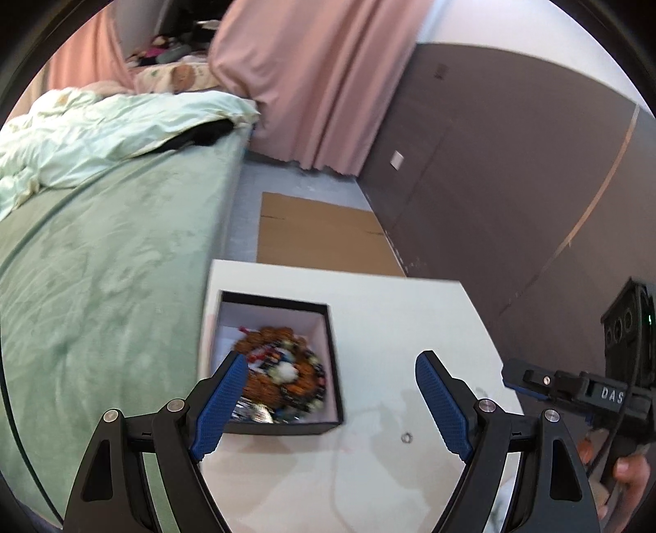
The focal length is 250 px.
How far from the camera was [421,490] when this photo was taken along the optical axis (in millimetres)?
185

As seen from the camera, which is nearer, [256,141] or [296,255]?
[296,255]

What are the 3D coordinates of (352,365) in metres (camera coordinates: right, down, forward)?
(0.025, 0.089, 0.273)

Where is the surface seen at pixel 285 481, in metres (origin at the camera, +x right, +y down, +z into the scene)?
(-0.038, 0.169, 0.167)

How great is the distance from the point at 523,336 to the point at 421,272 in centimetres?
56.0

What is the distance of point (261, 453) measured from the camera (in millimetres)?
178

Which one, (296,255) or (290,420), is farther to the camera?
(296,255)

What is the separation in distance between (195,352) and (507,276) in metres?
0.83

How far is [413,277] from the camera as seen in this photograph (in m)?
1.12

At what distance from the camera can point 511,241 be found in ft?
2.11

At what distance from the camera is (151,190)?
1.181 feet

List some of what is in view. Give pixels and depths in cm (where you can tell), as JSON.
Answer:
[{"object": "green bed", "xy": [94, 263]}, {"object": "white table", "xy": [390, 312], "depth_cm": 34.6}, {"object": "black jewelry box", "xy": [334, 369], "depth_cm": 20.0}, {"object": "small silver ring", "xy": [407, 438]}, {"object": "dark wall", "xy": [513, 185], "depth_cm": 62.2}]

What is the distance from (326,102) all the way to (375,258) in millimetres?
967

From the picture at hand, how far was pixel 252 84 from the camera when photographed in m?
1.03

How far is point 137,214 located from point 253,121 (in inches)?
41.83

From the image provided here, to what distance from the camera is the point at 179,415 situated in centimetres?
6.4

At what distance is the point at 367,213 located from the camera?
57.31 inches

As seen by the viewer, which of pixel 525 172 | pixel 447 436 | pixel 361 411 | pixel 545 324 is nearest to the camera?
pixel 447 436
